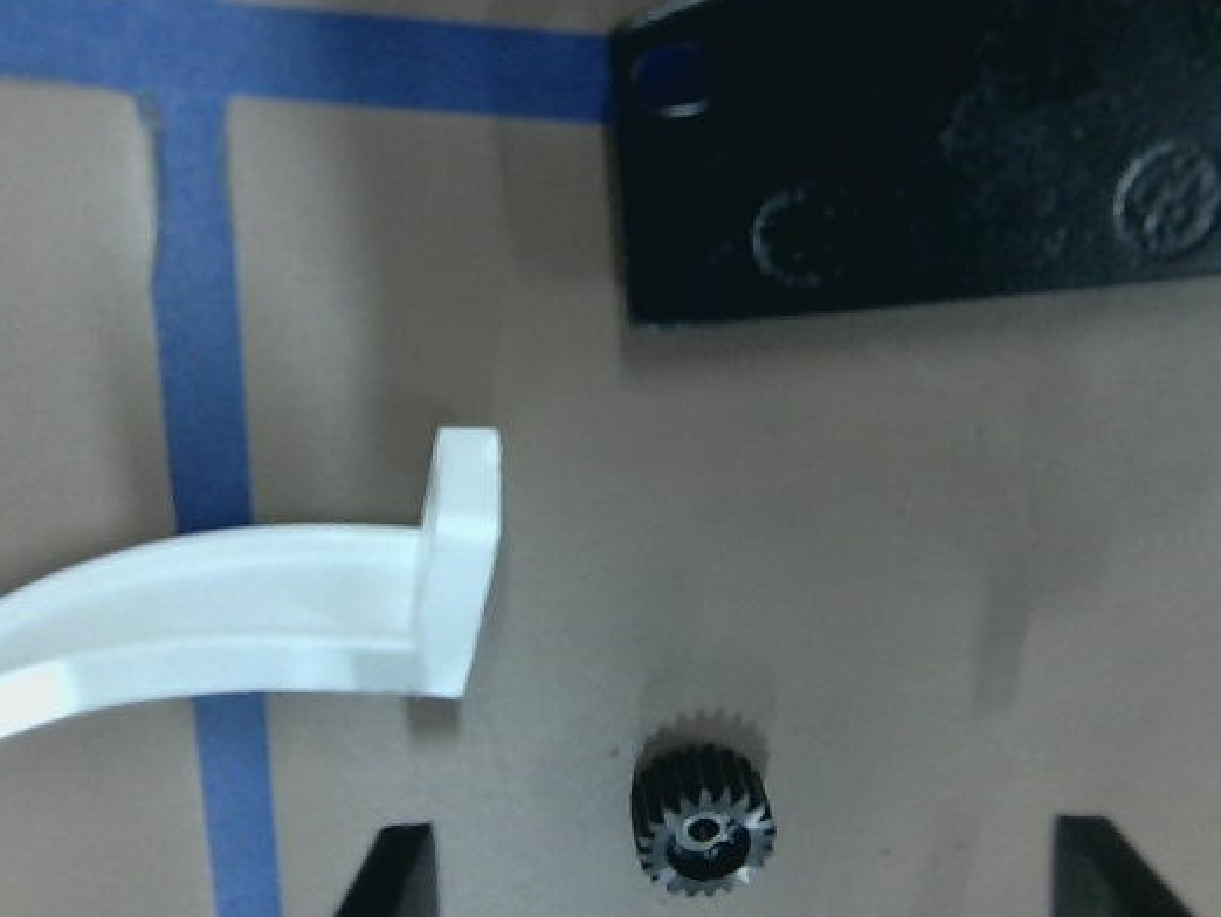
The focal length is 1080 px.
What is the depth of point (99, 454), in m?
0.139
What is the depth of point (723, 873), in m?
0.170
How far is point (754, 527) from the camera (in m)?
0.156
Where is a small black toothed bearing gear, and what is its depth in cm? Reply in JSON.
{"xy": [702, 819], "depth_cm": 17.0}
